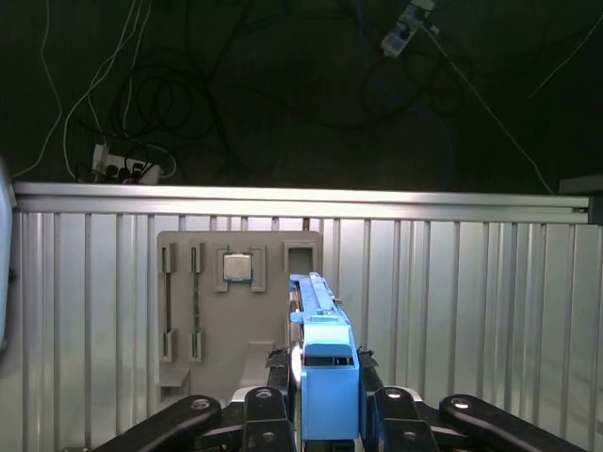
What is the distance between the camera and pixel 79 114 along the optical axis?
50.21 inches

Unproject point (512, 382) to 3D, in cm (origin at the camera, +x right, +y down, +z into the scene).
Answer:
(28.5, 20.6, 49.9)

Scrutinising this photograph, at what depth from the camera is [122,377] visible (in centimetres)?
47.9

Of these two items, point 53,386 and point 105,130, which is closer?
point 53,386

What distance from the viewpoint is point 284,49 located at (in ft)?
4.189

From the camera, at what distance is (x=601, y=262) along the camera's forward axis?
1.637ft

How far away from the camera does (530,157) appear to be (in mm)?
1331

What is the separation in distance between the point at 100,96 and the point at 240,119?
1.610 ft

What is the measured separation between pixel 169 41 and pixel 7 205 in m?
1.046

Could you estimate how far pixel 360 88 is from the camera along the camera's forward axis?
129.5cm

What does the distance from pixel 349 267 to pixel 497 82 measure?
3.914 ft

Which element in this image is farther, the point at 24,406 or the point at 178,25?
the point at 178,25

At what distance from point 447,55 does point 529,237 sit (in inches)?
41.11

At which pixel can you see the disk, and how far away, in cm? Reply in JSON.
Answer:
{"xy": [316, 302], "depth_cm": 18.3}

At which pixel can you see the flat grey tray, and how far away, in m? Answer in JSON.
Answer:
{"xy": [203, 321], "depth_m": 0.472}

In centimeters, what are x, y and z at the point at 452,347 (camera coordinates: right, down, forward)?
(20.2, 15.6, 49.4)

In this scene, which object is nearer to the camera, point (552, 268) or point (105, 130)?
point (552, 268)

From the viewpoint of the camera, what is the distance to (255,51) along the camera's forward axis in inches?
50.17

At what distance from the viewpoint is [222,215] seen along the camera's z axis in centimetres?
47.9
